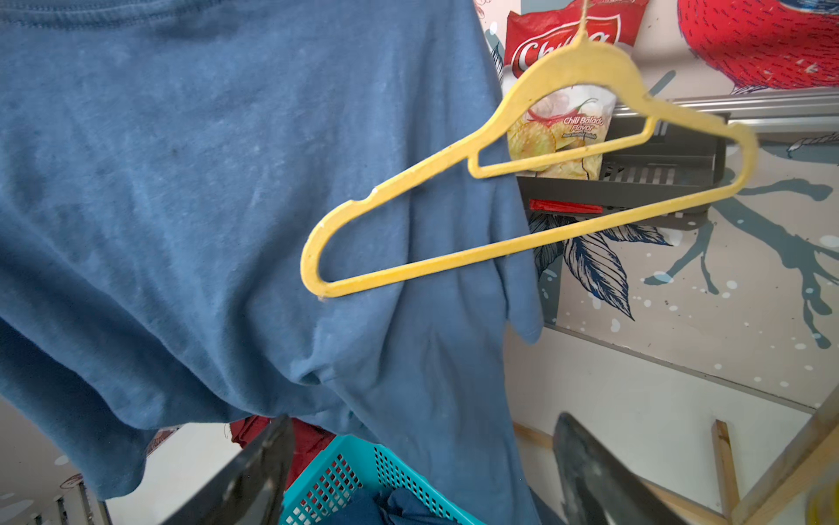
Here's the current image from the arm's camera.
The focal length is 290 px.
For a straight-on approach to the blue t-shirt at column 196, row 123, shift the end effector 13.1 cm left and 7.8 cm up.
Looking down the gripper's axis, the fingertips are behind the blue t-shirt by 12.0 cm.
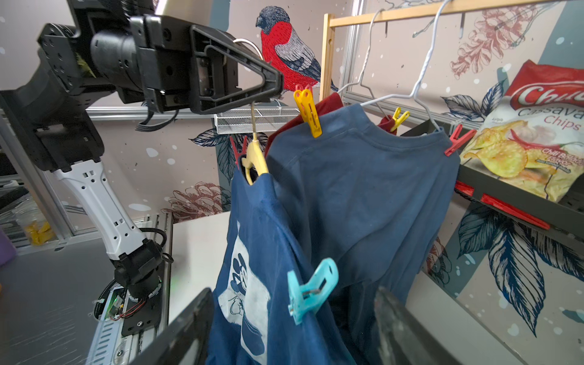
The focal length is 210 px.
For a straight-on approach to the yellow clip at column 303, row 96, shift the end effector 1.0 cm right and 6.2 cm up.
Looking down the gripper's axis, the fingertips are behind the red plastic clothespin at column 457, row 141 by 29.2 cm.
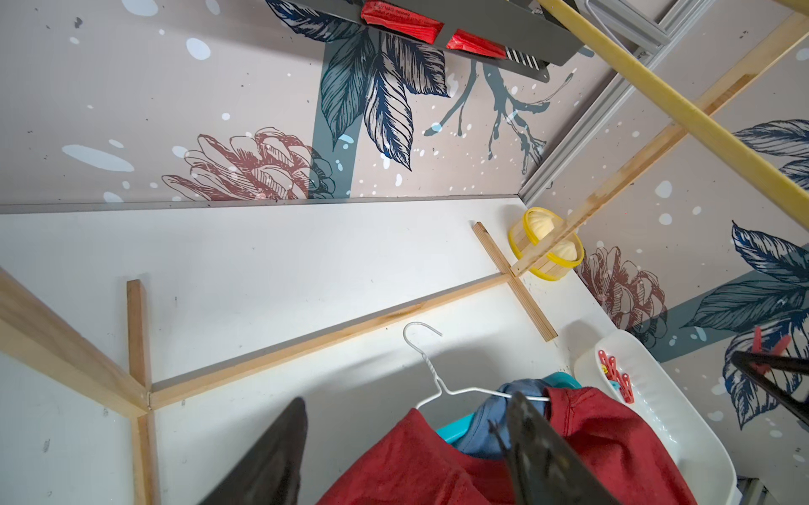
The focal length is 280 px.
For a straight-on approach to the red cloth at column 411, row 469, shift the end effector 0.7 cm right and 17.0 cm down.
Looking down the gripper's axis, the fingertips are behind the red cloth at column 411, row 469 by 6.9 cm.
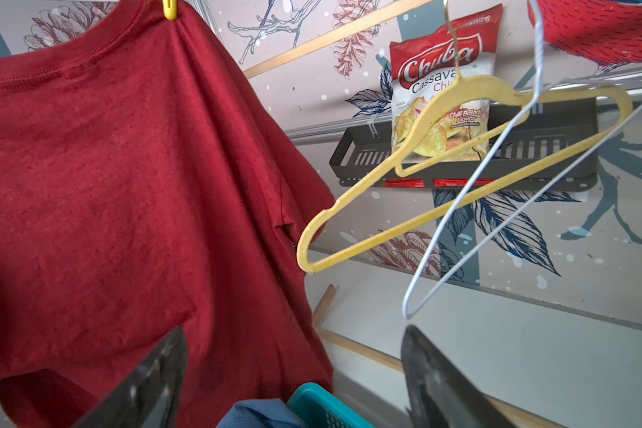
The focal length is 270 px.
Looking down the gripper's axis, the fingertips are behind the dark red t-shirt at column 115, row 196 by 21.7 cm.
